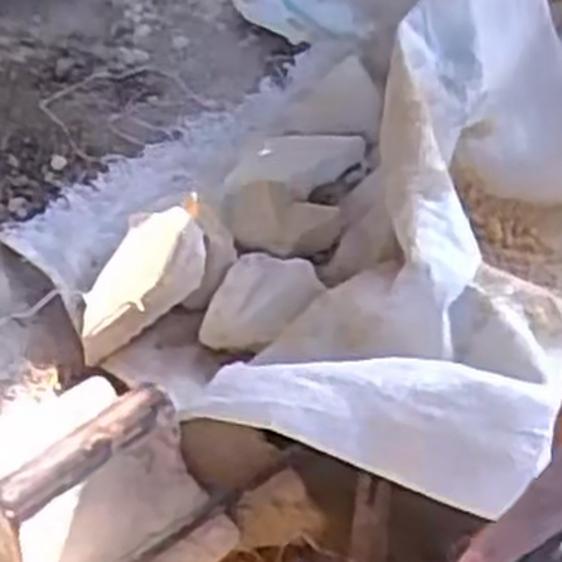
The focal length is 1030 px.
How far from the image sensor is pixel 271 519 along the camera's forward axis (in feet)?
1.934

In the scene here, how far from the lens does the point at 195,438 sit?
60.5 centimetres

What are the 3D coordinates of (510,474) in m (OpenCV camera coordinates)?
(0.111, 0.093, 0.516)

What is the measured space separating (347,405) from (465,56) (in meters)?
0.301

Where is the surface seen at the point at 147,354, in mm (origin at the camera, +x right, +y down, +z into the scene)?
(-89, 49, 687)

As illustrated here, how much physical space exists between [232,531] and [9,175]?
1.180ft

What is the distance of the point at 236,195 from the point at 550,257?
9.24 inches

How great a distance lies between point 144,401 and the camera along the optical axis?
0.554 meters

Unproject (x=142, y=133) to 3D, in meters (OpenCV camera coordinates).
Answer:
(-0.111, -0.119, 0.821)

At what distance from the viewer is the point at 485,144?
0.783 metres

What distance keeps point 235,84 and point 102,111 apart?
0.388 ft

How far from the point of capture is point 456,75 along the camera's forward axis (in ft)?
2.379

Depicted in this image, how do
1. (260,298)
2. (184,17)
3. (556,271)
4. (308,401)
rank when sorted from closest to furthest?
(308,401)
(260,298)
(556,271)
(184,17)

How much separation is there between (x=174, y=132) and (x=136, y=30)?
6.53 inches

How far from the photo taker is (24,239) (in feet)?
2.432

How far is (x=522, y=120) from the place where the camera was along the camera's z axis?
2.497 feet

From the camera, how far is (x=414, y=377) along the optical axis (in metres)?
0.547

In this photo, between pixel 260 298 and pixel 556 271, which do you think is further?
pixel 556 271

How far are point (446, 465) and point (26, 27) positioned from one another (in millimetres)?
609

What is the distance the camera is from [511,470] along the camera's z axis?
0.516 meters

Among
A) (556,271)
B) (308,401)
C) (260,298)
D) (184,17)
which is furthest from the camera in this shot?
(184,17)

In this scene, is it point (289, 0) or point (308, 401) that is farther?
point (289, 0)

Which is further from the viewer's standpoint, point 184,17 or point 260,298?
point 184,17
